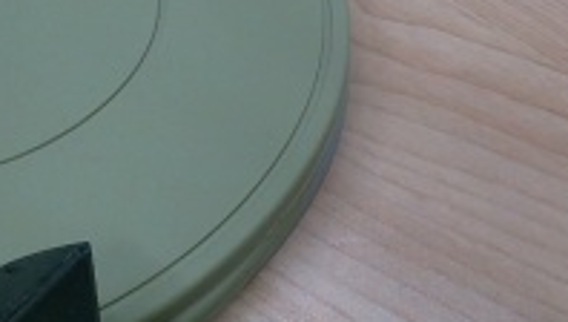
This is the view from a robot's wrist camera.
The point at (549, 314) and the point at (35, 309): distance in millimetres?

90 millimetres.

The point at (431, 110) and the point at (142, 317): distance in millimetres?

78 millimetres.

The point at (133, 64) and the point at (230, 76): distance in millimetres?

20 millimetres.

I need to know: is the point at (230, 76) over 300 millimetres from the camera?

No.

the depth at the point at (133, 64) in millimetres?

121 millimetres.

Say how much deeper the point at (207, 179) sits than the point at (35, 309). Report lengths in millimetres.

48 millimetres.

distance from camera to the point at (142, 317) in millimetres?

106 millimetres.

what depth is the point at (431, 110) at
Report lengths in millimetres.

142 millimetres.

